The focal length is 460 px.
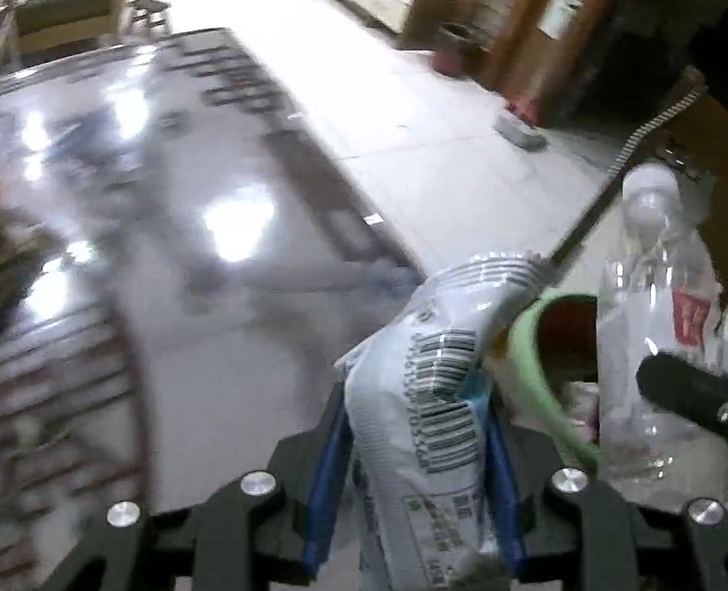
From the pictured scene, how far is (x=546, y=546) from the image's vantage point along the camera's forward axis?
63mm

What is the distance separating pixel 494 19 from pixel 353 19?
0.92 meters

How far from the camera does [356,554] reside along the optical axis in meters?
0.24

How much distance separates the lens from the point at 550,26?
1.93 metres

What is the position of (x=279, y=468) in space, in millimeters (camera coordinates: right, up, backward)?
(-17, -35, -87)

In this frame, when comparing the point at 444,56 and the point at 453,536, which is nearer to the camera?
the point at 453,536

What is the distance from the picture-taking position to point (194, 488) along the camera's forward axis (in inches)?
9.70

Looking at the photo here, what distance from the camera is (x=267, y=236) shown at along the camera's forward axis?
37.1 centimetres

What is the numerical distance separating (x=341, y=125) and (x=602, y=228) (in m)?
1.24

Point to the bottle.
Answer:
(655,333)

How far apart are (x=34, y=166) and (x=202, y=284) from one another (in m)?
0.23

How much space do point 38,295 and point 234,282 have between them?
161mm

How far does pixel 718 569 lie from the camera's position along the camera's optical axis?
0.143 ft

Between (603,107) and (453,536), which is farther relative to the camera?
(603,107)

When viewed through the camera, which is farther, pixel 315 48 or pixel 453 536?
pixel 315 48

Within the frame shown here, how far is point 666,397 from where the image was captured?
12.8 cm

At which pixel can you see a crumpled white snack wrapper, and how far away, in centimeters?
[434, 430], 9.4 centimeters

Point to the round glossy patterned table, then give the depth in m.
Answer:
(87, 273), 0.308 m

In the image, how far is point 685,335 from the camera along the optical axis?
144 mm

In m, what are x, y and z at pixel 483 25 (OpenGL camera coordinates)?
(0.648, 1.544, -2.237)
